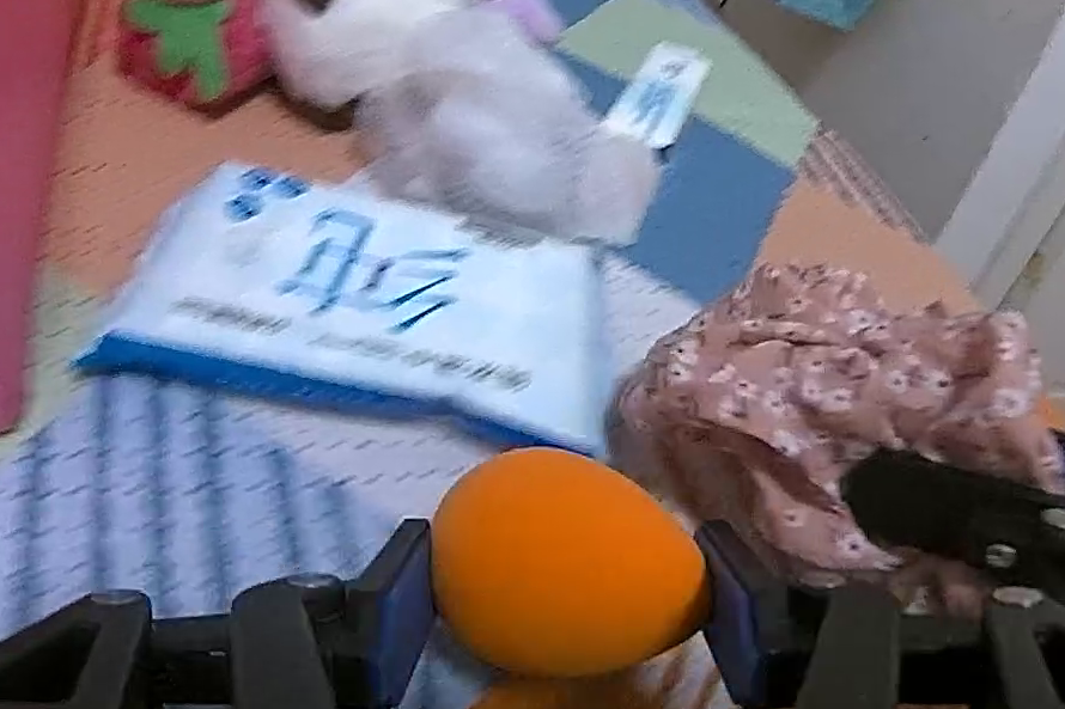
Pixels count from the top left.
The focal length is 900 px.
From the camera's view, which way should the orange egg-shaped sponge not be slid if it is meant to get closer to the red strawberry plush sideways: right or left?
A: right
B: left
Answer: A: right
From the camera's view, to catch the orange egg-shaped sponge before it topples sideways into the red strawberry plush, put the support on its left or right side?
A: right
B: left
Answer: B: left
If this photo were flipped vertically, which side would the floral cloth at <750, 410> be on, left or right?
A: right
B: left
Answer: A: right
Does the part of the floral cloth at <750, 410> lie within pixel columns 0 to width / 2?
A: no
B: yes
Answer: A: no
